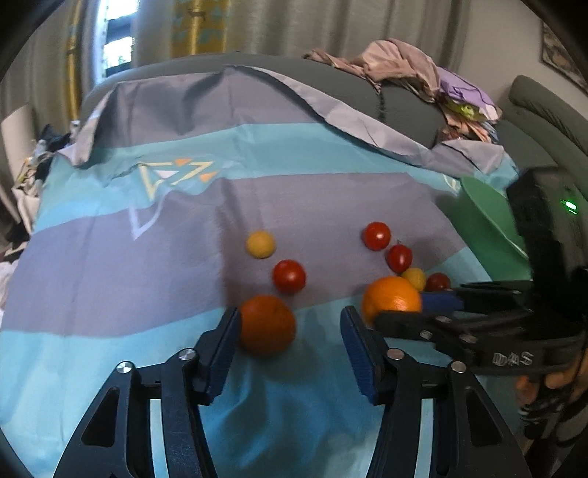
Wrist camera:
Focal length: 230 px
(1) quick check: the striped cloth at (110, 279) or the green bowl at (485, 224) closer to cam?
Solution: The striped cloth is nearer.
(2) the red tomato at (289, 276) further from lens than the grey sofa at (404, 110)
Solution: no
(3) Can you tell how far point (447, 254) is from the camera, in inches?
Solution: Close to 8.9 in.
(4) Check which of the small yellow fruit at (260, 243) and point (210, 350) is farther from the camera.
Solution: The small yellow fruit at (260, 243) is farther.
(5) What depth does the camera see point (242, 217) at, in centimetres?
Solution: I'd say 22.7 cm.
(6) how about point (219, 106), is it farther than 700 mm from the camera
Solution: no
